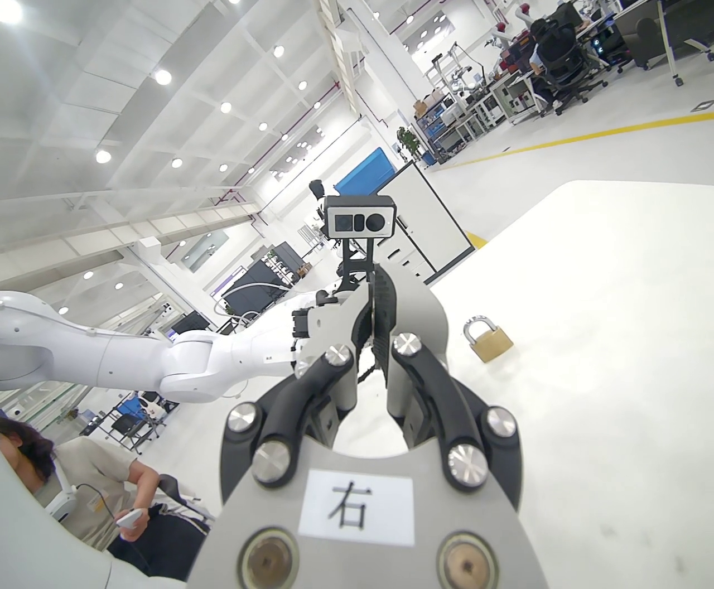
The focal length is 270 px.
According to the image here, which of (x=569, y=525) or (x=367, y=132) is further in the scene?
(x=367, y=132)

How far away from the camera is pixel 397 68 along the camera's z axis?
518.6 cm

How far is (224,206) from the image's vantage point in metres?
6.404

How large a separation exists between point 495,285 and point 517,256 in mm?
72

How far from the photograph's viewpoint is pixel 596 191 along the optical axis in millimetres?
430

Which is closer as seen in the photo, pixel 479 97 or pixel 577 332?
pixel 577 332

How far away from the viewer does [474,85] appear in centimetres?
538.0

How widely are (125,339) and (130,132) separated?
16.683 feet

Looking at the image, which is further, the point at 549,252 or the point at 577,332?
the point at 549,252

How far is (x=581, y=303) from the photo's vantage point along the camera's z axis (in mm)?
298

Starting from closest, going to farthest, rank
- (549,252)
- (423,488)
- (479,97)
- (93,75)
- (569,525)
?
(423,488) < (569,525) < (549,252) < (93,75) < (479,97)

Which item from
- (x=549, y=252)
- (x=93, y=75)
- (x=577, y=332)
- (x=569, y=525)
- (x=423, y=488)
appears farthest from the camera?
(x=93, y=75)

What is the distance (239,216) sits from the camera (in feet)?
21.262

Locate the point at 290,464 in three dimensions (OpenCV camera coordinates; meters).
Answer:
(-0.018, 0.048, 0.064)

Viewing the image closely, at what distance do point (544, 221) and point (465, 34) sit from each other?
7308mm

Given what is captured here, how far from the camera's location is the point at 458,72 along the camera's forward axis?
549.0 centimetres

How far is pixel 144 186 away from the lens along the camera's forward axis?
4.714m

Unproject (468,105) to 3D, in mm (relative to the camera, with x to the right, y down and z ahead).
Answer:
(2201, -3521, 5409)

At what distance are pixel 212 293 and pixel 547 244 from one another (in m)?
6.816

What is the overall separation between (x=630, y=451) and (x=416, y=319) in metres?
0.217

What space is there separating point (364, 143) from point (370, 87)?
1.201m

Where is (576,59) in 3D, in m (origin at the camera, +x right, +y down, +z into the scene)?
(2.717, -2.738, 3.131)

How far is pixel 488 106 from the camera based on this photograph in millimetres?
5351
